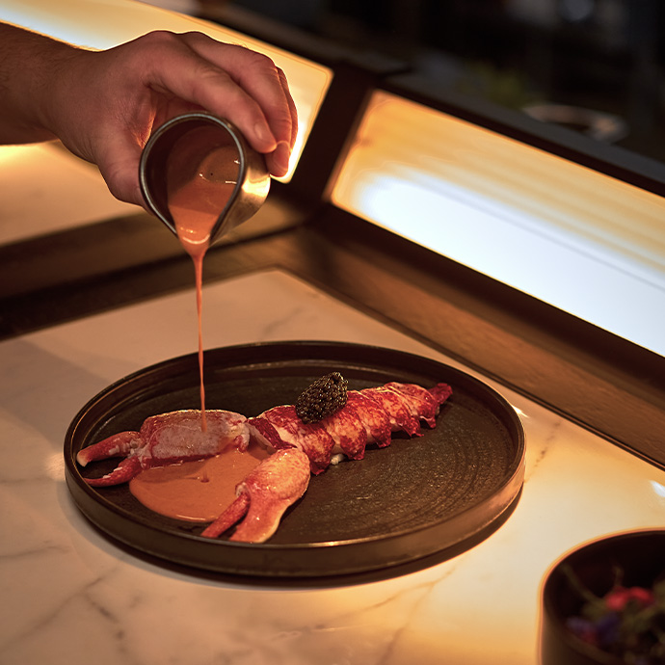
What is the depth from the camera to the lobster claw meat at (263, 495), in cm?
74.3
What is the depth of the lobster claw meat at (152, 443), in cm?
79.4
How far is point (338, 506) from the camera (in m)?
0.79
